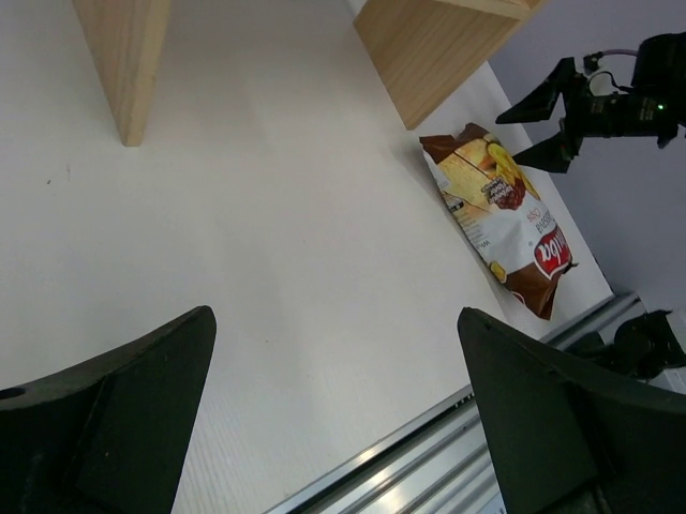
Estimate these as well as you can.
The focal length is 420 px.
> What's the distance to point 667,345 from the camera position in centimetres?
48 cm
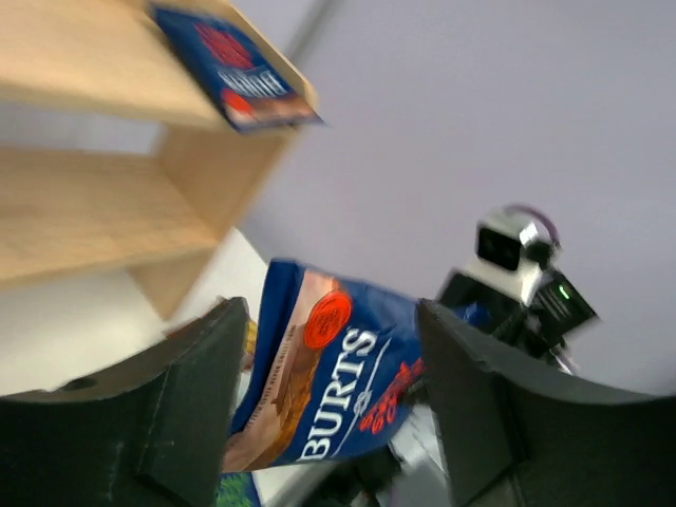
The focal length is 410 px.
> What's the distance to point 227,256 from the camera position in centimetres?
96 cm
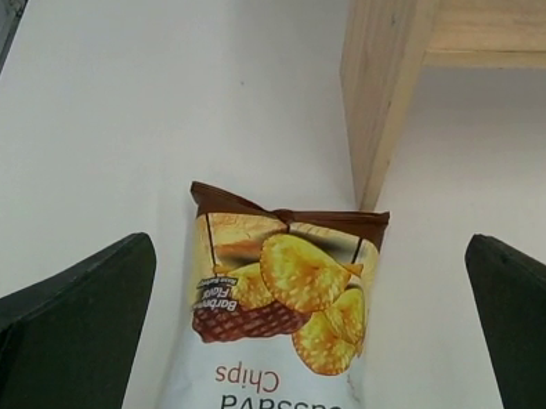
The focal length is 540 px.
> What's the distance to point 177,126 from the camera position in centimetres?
57 cm
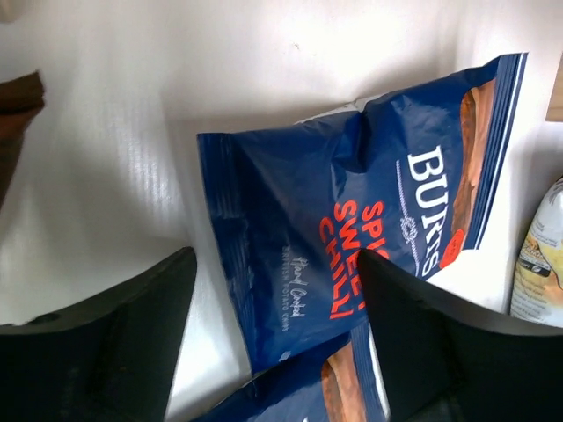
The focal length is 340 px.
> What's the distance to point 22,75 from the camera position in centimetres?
11 cm
